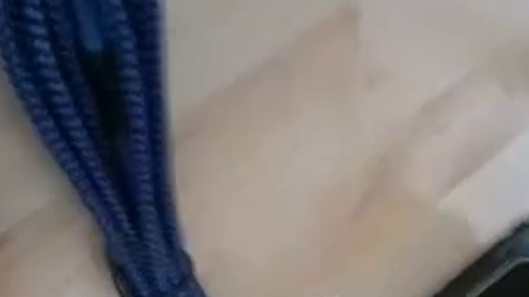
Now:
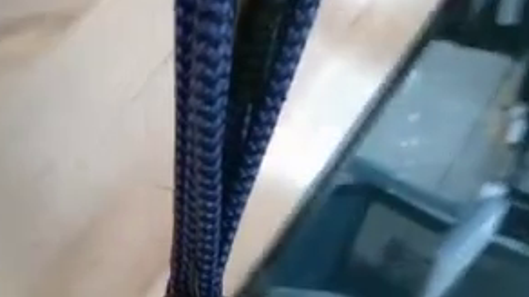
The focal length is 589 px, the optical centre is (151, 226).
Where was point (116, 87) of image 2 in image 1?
out of view
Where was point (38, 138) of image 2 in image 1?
out of view
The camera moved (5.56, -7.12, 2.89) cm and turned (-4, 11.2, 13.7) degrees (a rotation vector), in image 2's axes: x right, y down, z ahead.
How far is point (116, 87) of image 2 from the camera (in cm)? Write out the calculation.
In image 1: out of view, so can't triangulate
Estimated depth ≈ 14.2 cm
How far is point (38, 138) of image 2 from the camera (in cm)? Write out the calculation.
In image 1: out of view, so can't triangulate
Estimated depth ≈ 13.0 cm
